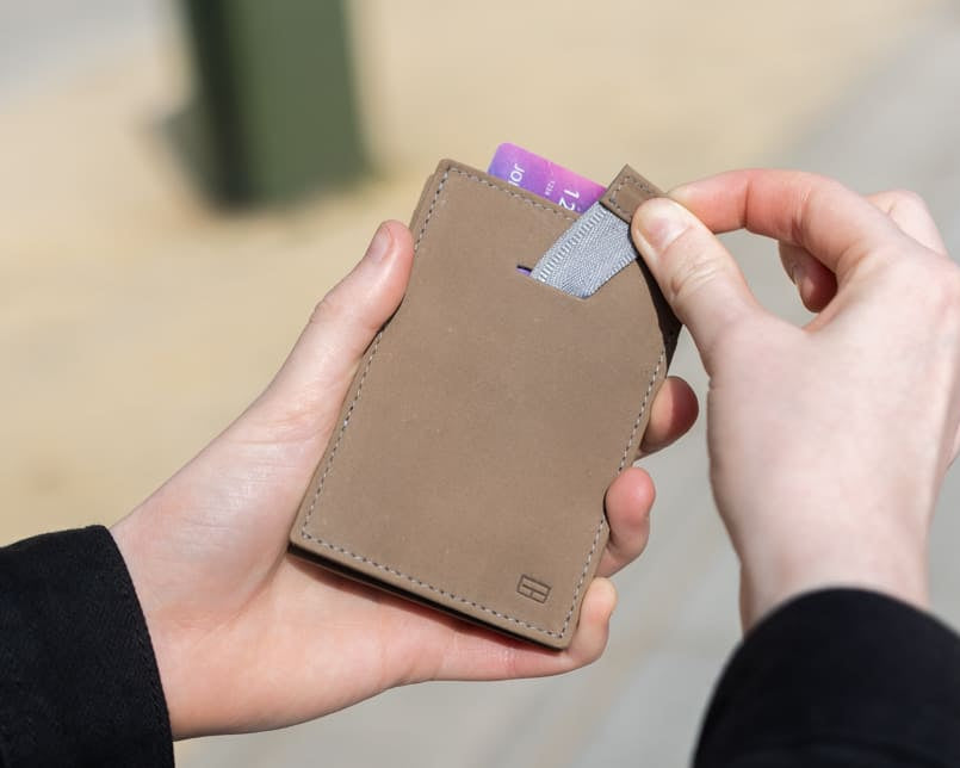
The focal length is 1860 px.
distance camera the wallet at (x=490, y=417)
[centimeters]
The wallet at (x=490, y=417) sits about 43.6 cm away.
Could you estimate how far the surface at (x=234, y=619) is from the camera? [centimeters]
The surface at (x=234, y=619) sits about 44.9 cm away.
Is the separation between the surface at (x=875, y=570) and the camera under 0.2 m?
No
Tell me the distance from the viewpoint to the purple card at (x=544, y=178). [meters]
About 0.452 m from the camera.
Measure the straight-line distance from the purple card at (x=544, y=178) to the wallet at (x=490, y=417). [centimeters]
approx 6.2 cm
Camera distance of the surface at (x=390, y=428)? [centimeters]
Looks like 43.5 cm.
